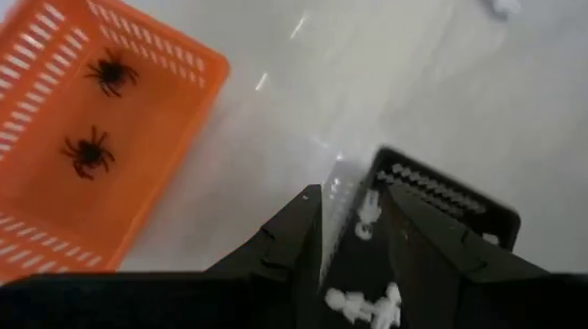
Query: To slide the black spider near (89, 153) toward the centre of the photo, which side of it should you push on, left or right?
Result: left
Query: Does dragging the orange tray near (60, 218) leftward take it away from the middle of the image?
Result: yes
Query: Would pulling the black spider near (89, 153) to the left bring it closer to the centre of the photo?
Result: no
